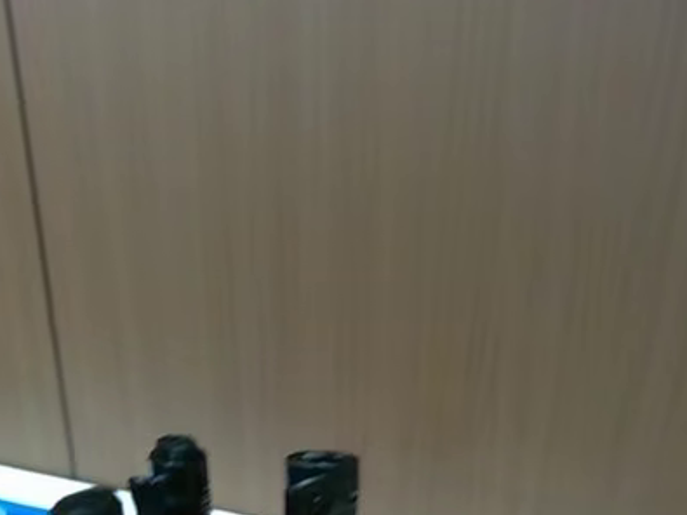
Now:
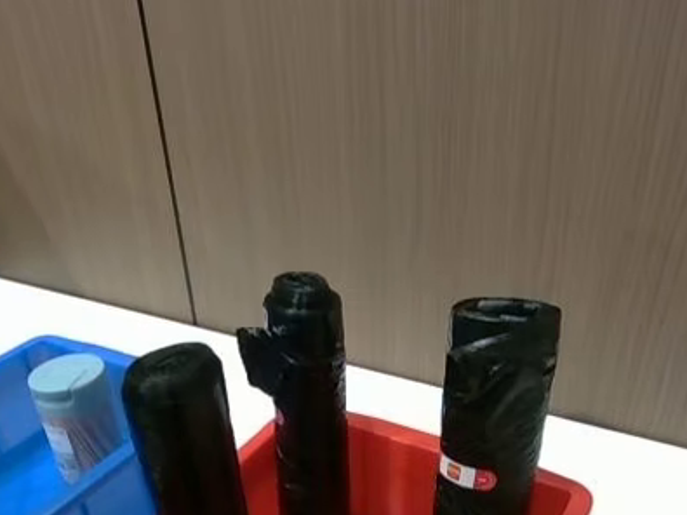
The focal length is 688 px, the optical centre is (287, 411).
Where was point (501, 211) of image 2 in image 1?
[324, 386]
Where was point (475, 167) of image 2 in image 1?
[303, 355]
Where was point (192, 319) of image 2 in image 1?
[70, 474]
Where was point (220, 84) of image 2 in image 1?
[103, 287]
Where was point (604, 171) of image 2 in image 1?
[391, 360]
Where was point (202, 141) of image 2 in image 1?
[87, 328]
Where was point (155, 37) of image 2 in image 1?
[50, 249]
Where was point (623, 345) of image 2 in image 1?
[419, 484]
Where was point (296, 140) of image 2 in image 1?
[166, 330]
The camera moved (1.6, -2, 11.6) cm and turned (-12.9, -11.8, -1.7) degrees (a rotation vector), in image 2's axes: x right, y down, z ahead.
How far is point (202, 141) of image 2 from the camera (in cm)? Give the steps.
Match in image 1: (87, 328)
Lens distortion: small
Without the rotation = (87, 328) rotated by (12.9, 11.8, 1.7) degrees = (233, 166)
Parallax in x = 233 - 202 = 31 px
Pixels from centre = 233 - 287 = -54 px
Depth = (focal length * move right - pixels from centre * move ahead) / parallax = (688 * 1.6 - (-54) * 11.6) / 31 = (1100.8 - (-626.4)) / 31 = 1727.2 / 31 = 55.7 cm
